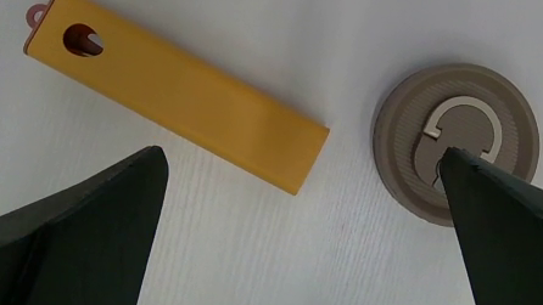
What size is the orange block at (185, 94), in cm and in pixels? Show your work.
Actual size ~ 21.4 cm
Endpoints: (30, 12), (313, 162)
Apparent size = sqrt((313 - 30)**2 + (162 - 12)**2) = 320 px
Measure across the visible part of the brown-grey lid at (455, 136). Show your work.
Actual size ~ 11.7 cm
Endpoints: (381, 179), (524, 97)
Apparent size = sqrt((524 - 381)**2 + (179 - 97)**2) = 165 px
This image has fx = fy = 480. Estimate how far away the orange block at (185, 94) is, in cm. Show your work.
Distance from the camera = focal length * actual size / apparent size = 480 * 21.4 / 320 = 32.1 cm
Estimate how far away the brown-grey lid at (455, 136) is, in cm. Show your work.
Distance from the camera = focal length * actual size / apparent size = 480 * 11.7 / 165 = 34.0 cm
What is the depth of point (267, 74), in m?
0.336
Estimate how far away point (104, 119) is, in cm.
32.6
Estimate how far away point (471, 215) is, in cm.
12.8
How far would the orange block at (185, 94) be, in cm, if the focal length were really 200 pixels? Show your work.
Distance from the camera = focal length * actual size / apparent size = 200 * 21.4 / 320 = 13.4 cm
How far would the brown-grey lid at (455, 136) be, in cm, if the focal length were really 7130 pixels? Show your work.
Distance from the camera = focal length * actual size / apparent size = 7130 * 11.7 / 165 = 505.6 cm
